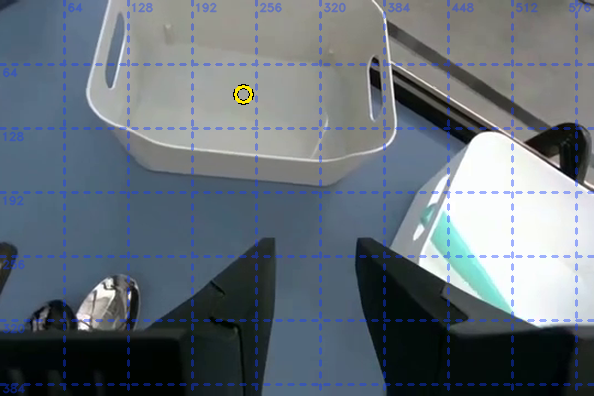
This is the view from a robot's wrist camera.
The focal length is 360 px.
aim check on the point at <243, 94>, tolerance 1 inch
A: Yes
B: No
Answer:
B
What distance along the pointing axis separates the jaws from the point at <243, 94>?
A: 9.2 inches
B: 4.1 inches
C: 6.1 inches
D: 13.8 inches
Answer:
A
